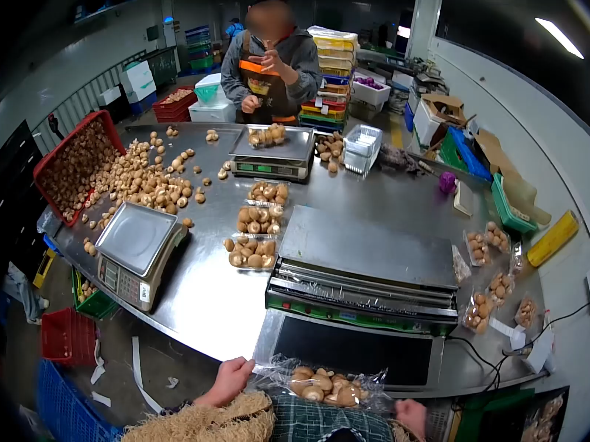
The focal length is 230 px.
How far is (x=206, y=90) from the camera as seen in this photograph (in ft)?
6.32

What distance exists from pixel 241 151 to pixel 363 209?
556mm

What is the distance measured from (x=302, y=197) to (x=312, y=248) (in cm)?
39.4

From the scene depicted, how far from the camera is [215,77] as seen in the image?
6.531ft

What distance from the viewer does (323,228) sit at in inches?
23.71

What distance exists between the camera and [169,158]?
3.780 ft

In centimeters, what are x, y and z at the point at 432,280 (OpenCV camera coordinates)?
(35.7, 15.4, 49.7)

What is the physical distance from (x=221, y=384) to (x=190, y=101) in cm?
272.1

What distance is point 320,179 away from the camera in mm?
961

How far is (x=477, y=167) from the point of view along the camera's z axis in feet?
3.22

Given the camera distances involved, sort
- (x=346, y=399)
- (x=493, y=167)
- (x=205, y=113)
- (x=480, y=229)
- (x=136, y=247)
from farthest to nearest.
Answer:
1. (x=205, y=113)
2. (x=493, y=167)
3. (x=480, y=229)
4. (x=136, y=247)
5. (x=346, y=399)

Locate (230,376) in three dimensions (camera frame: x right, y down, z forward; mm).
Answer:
(-128, 293, 343)

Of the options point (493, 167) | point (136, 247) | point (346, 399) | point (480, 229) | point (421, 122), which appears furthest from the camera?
point (421, 122)

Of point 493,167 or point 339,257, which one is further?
point 493,167

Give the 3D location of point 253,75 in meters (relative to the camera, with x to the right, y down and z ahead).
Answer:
(-0.209, -0.692, 0.907)

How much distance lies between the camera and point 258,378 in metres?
0.39

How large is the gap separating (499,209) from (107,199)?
2.05 m

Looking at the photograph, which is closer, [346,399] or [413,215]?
[346,399]

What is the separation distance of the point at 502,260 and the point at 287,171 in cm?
104.4

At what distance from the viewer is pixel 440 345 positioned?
43.7 centimetres

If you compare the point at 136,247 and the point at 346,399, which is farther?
the point at 136,247

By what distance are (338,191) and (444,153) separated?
1052 mm

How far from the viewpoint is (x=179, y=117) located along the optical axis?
2.20m
